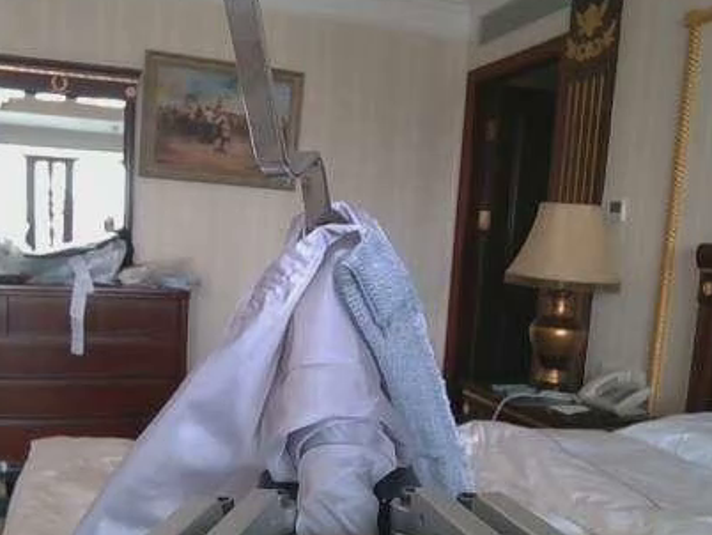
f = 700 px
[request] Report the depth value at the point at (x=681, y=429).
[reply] I'd estimate 2.03 m.
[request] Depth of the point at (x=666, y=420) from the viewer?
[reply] That's 2.10 m.
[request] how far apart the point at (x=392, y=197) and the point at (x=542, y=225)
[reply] My estimate is 1.30 m.
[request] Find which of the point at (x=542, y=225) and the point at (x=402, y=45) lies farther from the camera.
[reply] It would be the point at (x=402, y=45).
